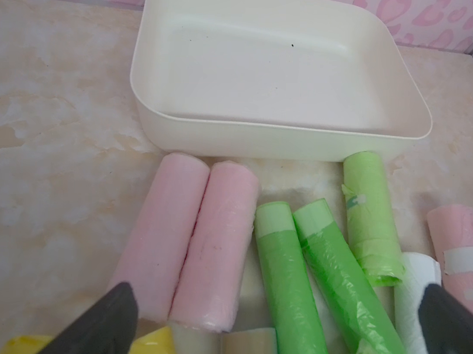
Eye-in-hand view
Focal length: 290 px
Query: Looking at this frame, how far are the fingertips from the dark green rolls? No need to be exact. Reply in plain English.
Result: Estimated at 0.17 metres.
